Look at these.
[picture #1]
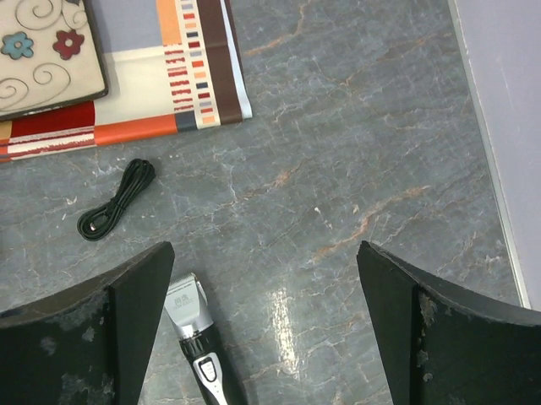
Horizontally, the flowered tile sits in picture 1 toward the left.
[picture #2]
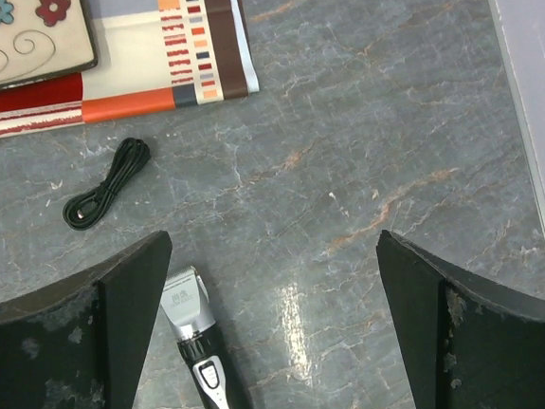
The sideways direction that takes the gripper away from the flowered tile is right.
